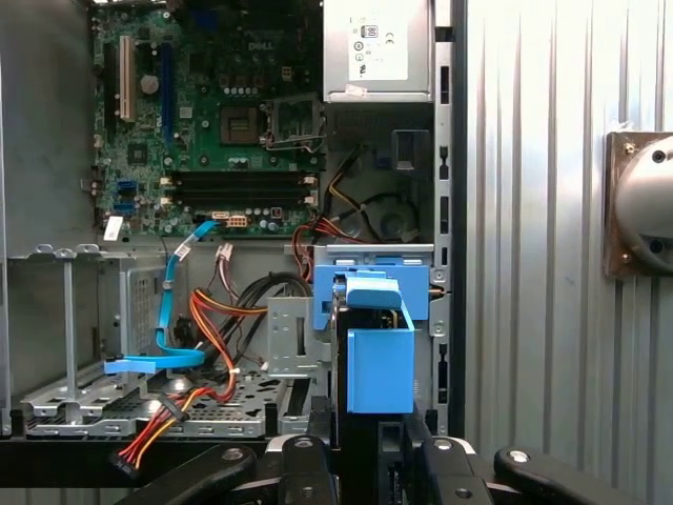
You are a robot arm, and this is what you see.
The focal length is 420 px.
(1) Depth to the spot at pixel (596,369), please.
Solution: 468 mm
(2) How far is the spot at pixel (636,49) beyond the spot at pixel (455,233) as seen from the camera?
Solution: 166 mm
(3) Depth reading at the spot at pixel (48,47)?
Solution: 377 mm
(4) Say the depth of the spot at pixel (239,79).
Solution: 434 mm
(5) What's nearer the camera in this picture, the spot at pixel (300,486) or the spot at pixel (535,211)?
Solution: the spot at pixel (300,486)
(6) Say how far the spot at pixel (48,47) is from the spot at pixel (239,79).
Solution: 171 mm
